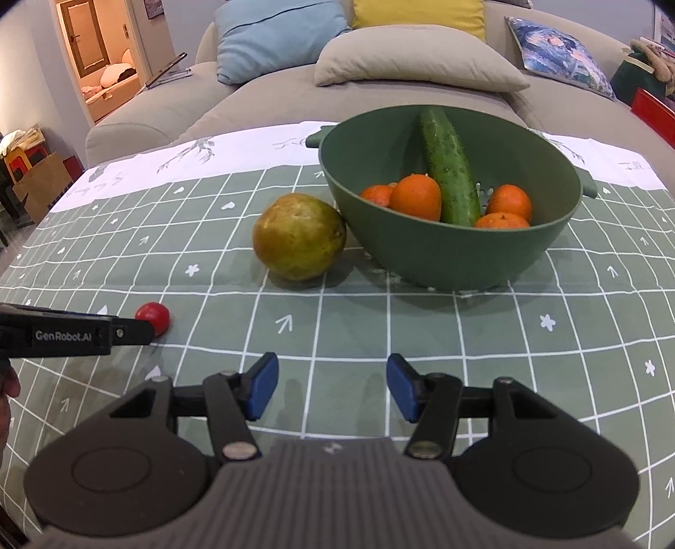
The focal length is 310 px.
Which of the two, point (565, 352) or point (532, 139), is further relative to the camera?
point (532, 139)

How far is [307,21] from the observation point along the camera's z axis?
72.8 cm

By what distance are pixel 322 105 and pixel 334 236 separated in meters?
0.427

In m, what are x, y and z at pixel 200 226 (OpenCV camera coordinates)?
(-0.142, -0.062, 0.313)

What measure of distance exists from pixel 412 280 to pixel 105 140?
32.19 inches

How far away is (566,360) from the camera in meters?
0.170

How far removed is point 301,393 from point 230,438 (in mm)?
129

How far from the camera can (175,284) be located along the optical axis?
261mm

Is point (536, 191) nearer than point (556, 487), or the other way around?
point (556, 487)

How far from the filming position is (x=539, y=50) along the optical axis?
1.925ft

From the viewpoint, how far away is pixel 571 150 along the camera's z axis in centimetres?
36.0

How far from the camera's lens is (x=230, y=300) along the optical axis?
240mm

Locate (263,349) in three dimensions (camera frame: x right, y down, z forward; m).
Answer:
(-0.048, 0.044, 0.209)

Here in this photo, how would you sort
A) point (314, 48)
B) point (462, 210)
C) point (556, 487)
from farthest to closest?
point (314, 48) > point (462, 210) > point (556, 487)

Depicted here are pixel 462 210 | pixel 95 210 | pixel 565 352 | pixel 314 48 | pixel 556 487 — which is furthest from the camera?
pixel 314 48

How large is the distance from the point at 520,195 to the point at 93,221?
546mm

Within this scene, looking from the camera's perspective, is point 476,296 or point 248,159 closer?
point 476,296

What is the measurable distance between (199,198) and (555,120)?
655 mm

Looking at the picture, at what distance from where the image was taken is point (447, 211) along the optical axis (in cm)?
22.5

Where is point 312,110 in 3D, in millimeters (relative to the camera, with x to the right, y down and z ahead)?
(-37, -314, 509)

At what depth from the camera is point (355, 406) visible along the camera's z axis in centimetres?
17.7

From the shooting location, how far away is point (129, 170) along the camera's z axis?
1.573ft

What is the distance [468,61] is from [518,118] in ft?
0.511
